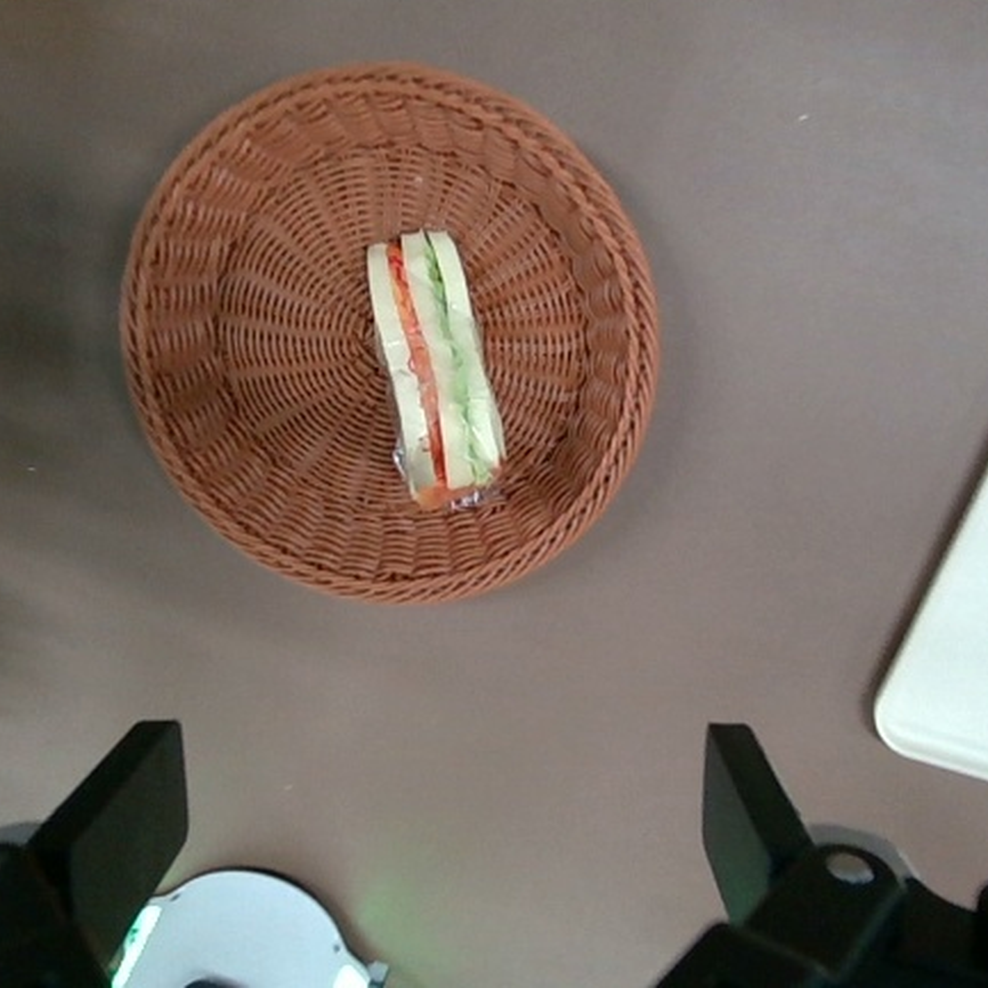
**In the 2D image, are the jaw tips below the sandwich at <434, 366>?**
Yes.

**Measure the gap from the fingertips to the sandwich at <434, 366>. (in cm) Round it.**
The fingertips are 29 cm from the sandwich at <434, 366>.

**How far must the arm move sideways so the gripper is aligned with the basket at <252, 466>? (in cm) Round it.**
For the basket at <252, 466>: 15 cm to the left.

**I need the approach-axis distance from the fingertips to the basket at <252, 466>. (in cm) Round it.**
About 37 cm along the axis.

